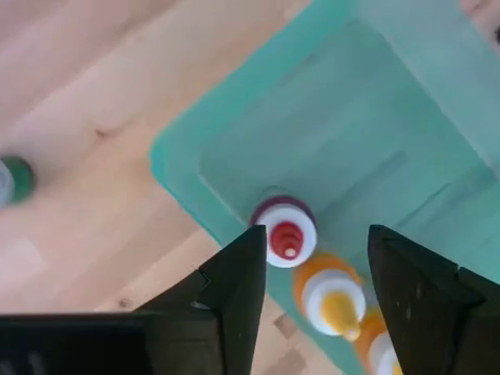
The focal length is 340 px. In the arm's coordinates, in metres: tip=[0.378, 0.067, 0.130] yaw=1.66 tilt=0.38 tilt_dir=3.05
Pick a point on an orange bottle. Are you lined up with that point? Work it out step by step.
Orange bottle: pixel (329, 296)
Going straight down, the gripper lands at: (308, 230)
Offset right in the image ≈ 0.009 m
Offset up in the image ≈ -0.030 m
Image right, in the arm's axes = (cos(yaw), sin(yaw)) = (cos(1.66), sin(1.66)) = (-0.089, 0.996)
Image up, in the arm's axes = (-sin(yaw), cos(yaw)) = (-0.996, -0.089)
Move = offset right · image right + offset up · image up = 0.009 · (-0.089, 0.996) + (-0.030) · (-0.996, -0.089) = (0.029, 0.012) m
New position = tip + move = (0.378, 0.067) + (0.029, 0.012) = (0.407, 0.079) m
Distance to move = √(0.029² + 0.012²) = 0.031 m
Lined up (within 0.02 m)? 0.031 ≥ 0.02, so no
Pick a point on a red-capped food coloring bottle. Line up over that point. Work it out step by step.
Red-capped food coloring bottle: pixel (283, 213)
Going straight down, the gripper lands at: (308, 230)
Offset right in the image ≈ -0.011 m
Offset up in the image ≈ 0.008 m
Image right, in the arm's axes = (cos(yaw), sin(yaw)) = (cos(1.66), sin(1.66)) = (-0.089, 0.996)
Image up, in the arm's axes = (-sin(yaw), cos(yaw)) = (-0.996, -0.089)
Move = offset right · image right + offset up · image up = -0.011 · (-0.089, 0.996) + 0.008 · (-0.996, -0.089) = (-0.007, -0.012) m
New position = tip + move = (0.378, 0.067) + (-0.007, -0.012) = (0.371, 0.055) m
Distance to move = √((-0.007)² + (-0.012)²) = 0.014 m
Lined up already (within 0.02 m)? 0.014 < 0.02, so yes
